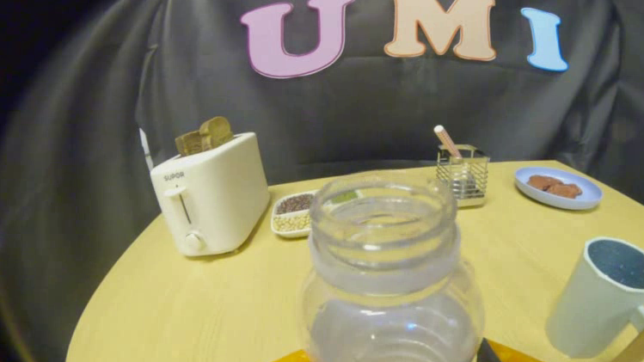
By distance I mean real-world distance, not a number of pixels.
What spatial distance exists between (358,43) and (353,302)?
75.8cm

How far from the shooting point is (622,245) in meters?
0.129

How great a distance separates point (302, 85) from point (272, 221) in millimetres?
457

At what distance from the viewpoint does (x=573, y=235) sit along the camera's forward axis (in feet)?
0.954

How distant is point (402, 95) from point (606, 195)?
591 mm

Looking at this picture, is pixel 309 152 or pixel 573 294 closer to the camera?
pixel 573 294

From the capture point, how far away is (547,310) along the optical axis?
0.181 metres

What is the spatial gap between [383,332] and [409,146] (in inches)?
29.35

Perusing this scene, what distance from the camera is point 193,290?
31.9 cm

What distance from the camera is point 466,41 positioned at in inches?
25.14

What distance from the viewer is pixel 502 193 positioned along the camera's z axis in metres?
0.464

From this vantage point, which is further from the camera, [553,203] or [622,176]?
[622,176]

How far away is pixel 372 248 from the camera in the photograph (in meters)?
0.067

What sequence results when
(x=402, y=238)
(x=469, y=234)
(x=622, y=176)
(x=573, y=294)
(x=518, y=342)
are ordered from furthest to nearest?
(x=622, y=176) → (x=469, y=234) → (x=518, y=342) → (x=573, y=294) → (x=402, y=238)

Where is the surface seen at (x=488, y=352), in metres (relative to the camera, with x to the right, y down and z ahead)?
(0.074, 0.092, 0.091)

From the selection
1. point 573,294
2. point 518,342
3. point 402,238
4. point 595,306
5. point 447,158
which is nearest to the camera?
point 402,238

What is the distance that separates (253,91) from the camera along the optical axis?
733 mm

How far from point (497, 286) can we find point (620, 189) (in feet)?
3.146

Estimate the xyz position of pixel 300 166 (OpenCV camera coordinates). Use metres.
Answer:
(-0.062, -0.049, 0.806)

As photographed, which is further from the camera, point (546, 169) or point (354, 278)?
point (546, 169)

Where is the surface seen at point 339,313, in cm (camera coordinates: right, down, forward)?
(0.3, 4.7, 8.0)

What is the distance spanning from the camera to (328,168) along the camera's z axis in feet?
2.643

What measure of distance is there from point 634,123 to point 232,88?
1328mm
